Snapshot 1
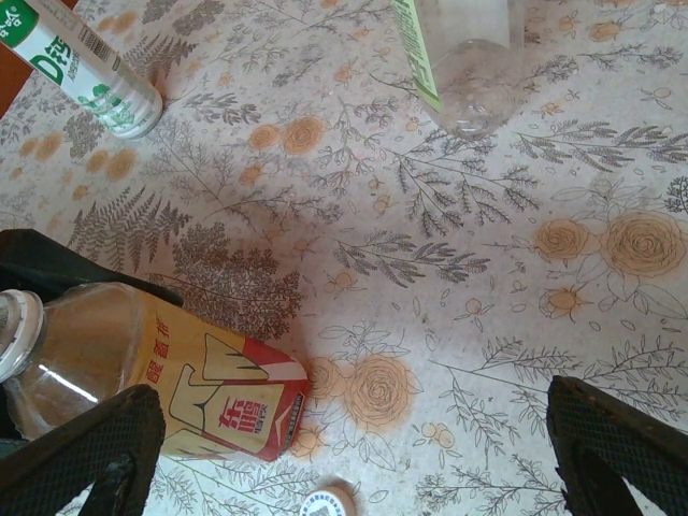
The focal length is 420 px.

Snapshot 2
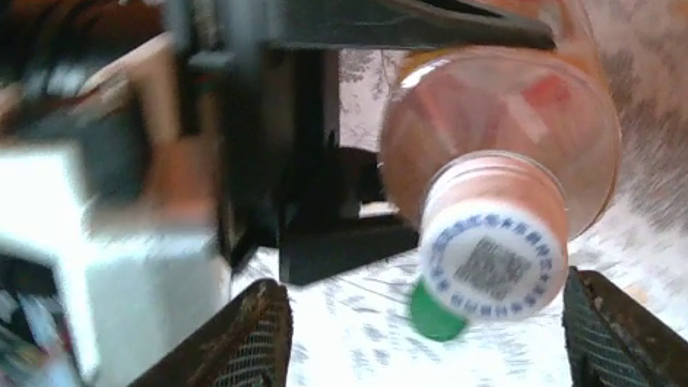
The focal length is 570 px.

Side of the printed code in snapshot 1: left.
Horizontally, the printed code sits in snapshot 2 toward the right.
